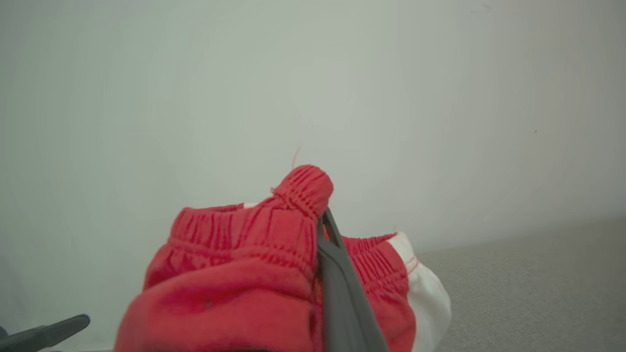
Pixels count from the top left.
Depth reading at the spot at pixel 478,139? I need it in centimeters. approx. 56.6 centimetres
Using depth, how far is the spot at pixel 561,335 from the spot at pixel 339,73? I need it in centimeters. approx. 57.7 centimetres
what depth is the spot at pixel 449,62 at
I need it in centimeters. approx. 52.9 centimetres
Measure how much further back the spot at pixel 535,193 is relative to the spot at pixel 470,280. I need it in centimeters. approx. 19.3 centimetres
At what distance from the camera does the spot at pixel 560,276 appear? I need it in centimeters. approx. 34.9 centimetres
